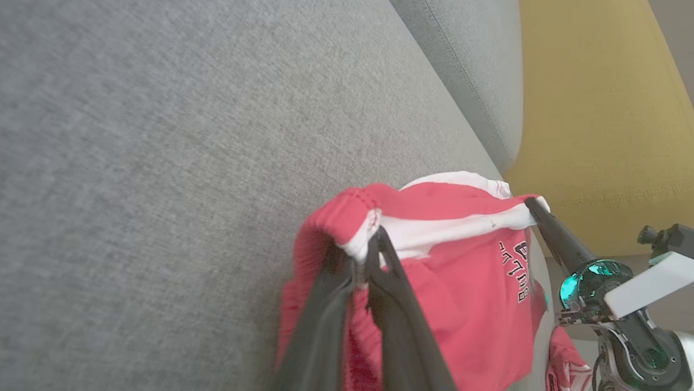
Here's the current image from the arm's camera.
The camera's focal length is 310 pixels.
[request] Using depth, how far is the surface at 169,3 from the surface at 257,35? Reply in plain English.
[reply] From the surface at 169,3 to the surface at 257,35 it is 34 mm.
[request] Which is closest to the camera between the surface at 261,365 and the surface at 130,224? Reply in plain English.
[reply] Between the surface at 261,365 and the surface at 130,224, the lens is nearest to the surface at 130,224.
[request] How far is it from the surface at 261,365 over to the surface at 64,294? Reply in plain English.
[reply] The vector from the surface at 261,365 to the surface at 64,294 has a length of 62 mm.
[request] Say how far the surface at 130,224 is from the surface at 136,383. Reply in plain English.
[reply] distance from the surface at 130,224 to the surface at 136,383 is roughly 43 mm
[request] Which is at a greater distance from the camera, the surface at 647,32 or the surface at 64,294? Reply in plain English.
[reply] Of the surface at 647,32 and the surface at 64,294, the one with the larger depth is the surface at 647,32.
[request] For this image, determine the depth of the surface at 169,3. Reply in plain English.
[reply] The surface at 169,3 sits 105 mm from the camera.
